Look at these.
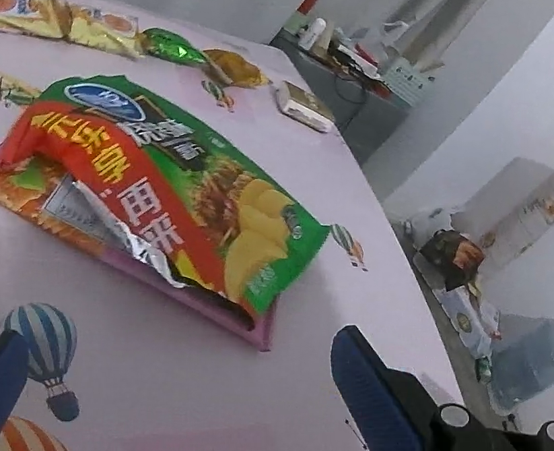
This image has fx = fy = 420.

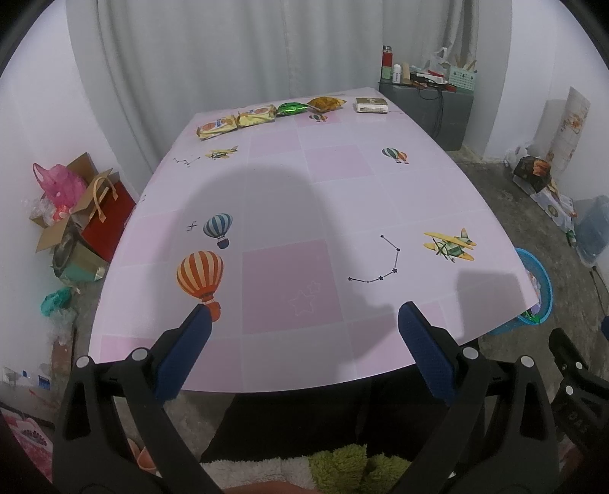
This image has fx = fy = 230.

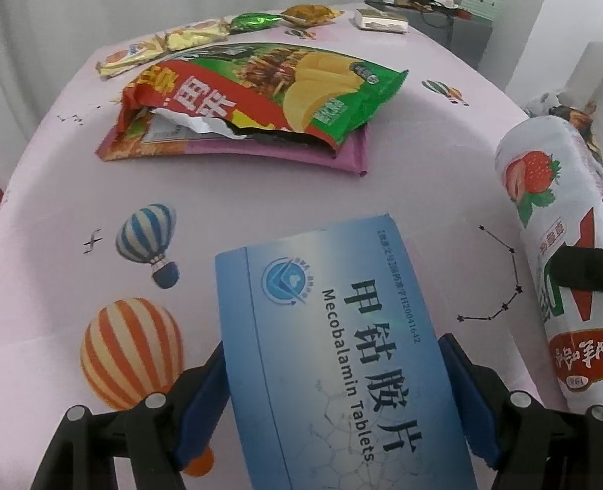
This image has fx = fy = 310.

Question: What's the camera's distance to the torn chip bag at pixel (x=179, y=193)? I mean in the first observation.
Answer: 0.222 m.

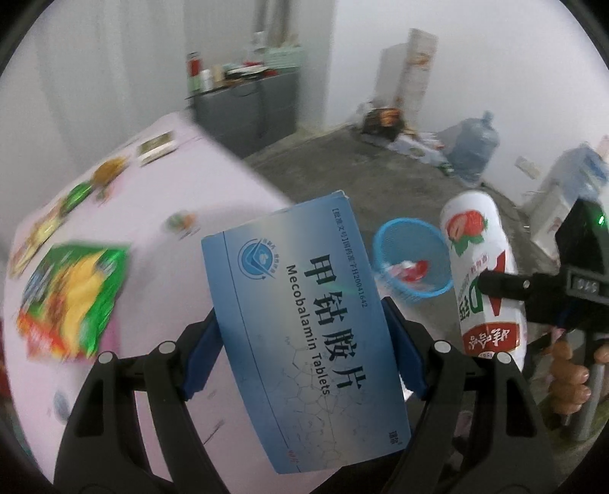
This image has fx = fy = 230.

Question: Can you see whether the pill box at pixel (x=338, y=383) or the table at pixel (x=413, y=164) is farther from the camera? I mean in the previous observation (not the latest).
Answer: The more distant is the table.

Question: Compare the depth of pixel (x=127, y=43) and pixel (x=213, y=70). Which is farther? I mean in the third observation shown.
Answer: Pixel (x=127, y=43) is farther.

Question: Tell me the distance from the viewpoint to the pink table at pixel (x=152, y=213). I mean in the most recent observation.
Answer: Its depth is about 0.268 m.

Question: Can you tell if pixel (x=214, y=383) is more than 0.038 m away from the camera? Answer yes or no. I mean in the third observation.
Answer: yes

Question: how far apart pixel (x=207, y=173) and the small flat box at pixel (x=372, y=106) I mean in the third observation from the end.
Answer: I get 0.390 m.

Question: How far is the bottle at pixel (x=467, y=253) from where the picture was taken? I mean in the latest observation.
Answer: Maybe 0.157 m.

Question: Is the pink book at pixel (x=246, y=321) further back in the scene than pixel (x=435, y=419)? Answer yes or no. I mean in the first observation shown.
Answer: yes

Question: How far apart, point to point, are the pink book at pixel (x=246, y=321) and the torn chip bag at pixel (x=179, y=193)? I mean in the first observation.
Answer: Around 0.085 m.

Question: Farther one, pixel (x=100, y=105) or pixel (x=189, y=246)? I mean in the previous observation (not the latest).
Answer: Pixel (x=100, y=105), it's more distant.

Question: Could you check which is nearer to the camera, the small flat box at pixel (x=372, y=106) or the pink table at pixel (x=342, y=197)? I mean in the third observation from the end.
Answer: Pretty sure it's the pink table.

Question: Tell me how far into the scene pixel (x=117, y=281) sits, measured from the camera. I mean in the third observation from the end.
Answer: It's 0.245 m away.

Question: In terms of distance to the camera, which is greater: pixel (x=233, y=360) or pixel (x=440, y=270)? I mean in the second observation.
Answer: Pixel (x=440, y=270) is more distant.

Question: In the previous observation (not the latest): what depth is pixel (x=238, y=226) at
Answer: Depth: 0.167 m.

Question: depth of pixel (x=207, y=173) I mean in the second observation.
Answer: Estimated at 0.372 m.

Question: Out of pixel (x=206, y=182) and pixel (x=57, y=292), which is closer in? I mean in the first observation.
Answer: It's pixel (x=57, y=292).

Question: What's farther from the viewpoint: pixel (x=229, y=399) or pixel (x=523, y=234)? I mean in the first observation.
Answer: Pixel (x=523, y=234) is farther.

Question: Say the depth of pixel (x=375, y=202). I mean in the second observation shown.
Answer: It's 0.291 m away.

